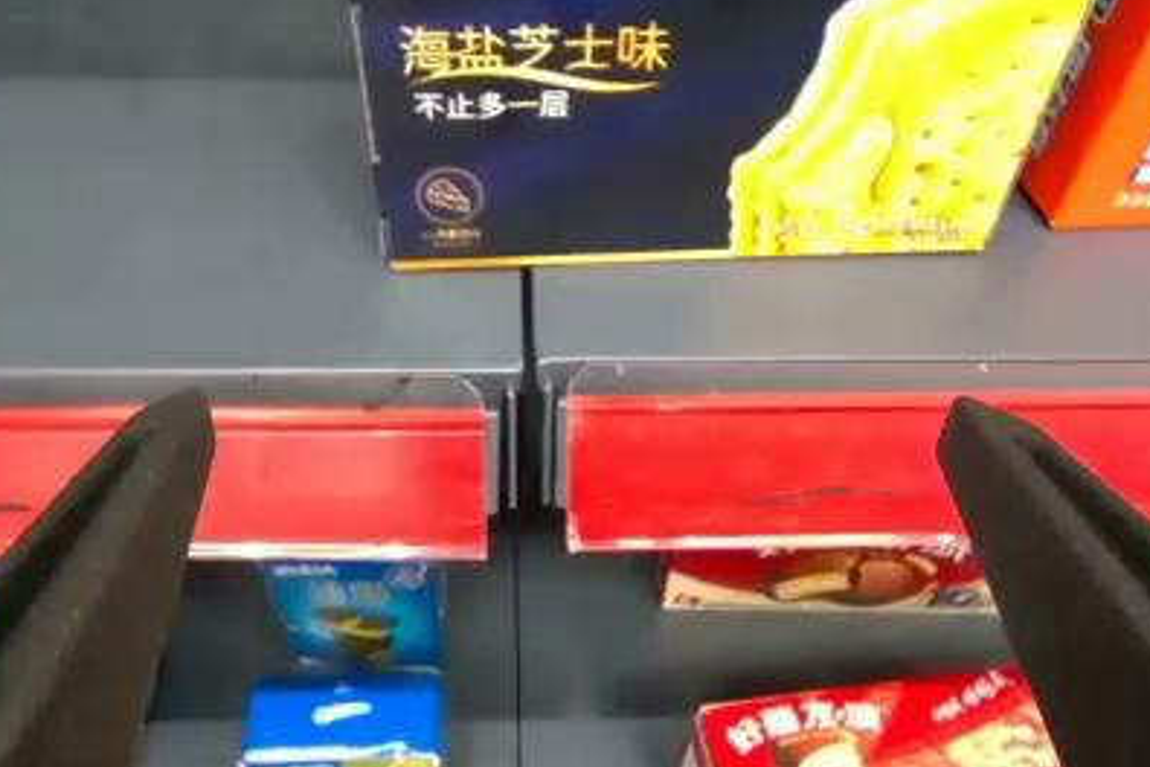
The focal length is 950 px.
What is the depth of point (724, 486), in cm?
23.8
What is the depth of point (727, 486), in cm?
23.8
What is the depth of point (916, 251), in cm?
25.6
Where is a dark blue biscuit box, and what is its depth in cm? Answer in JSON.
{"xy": [341, 745], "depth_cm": 46.8}
